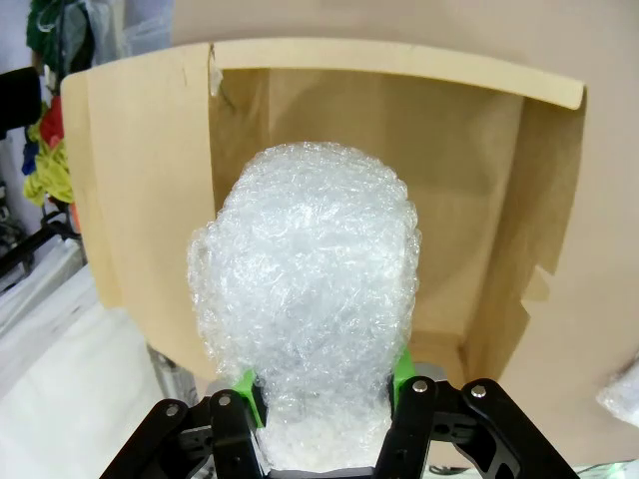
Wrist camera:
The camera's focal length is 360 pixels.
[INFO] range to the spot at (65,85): 23.2 centimeters.
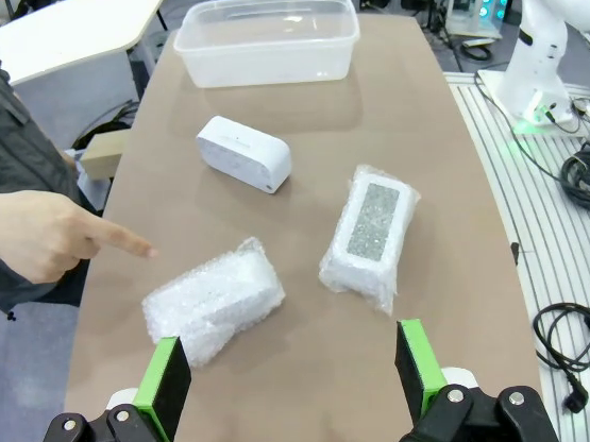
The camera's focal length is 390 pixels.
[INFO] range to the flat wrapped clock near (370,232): 44.3 centimeters.
